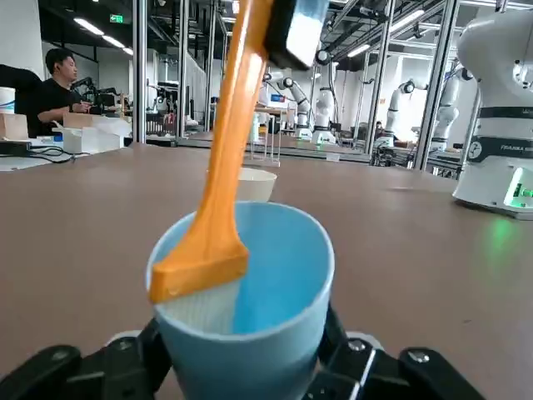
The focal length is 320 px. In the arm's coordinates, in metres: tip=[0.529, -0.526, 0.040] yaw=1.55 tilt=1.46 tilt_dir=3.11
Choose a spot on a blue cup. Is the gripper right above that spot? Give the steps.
Blue cup: pixel (251, 309)
Where the gripper would land: (250, 309)
Offset right in the image ≈ 0.000 m
Offset up in the image ≈ 0.002 m
Image right, in the arm's axes = (cos(yaw), sin(yaw)) = (cos(1.55), sin(1.55)) = (0.021, 1.000)
Image up, in the arm's axes = (-sin(yaw), cos(yaw)) = (-1.000, 0.021)
Move = offset right × image right + offset up × image up = 0.000 × (0.021, 1.000) + 0.002 × (-1.000, 0.021) = (-0.002, 0.000) m
Goal = tip + move = (0.529, -0.526) + (-0.002, 0.000) = (0.527, -0.526) m
Length of the move = √((-0.002)² + 0.000²) = 0.002 m
Lined up (within 0.02 m)? 0.002 < 0.02, so yes
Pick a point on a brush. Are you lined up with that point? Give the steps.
Brush: pixel (218, 196)
Where the gripper would land: (250, 309)
Offset right in the image ≈ -0.012 m
Offset up in the image ≈ -0.041 m (measured parallel to the ground, though from here the point appears above the landing spot)
Image right, in the arm's axes = (cos(yaw), sin(yaw)) = (cos(1.55), sin(1.55)) = (0.021, 1.000)
Image up, in the arm's axes = (-sin(yaw), cos(yaw)) = (-1.000, 0.021)
Move = offset right × image right + offset up × image up = -0.012 × (0.021, 1.000) + (-0.041) × (-1.000, 0.021) = (0.041, -0.013) m
Goal = tip + move = (0.529, -0.526) + (0.041, -0.013) = (0.570, -0.539) m
Length of the move = √(0.041² + (-0.013)²) = 0.043 m
Lined up (within 0.02 m)? 0.043 ≥ 0.02, so no
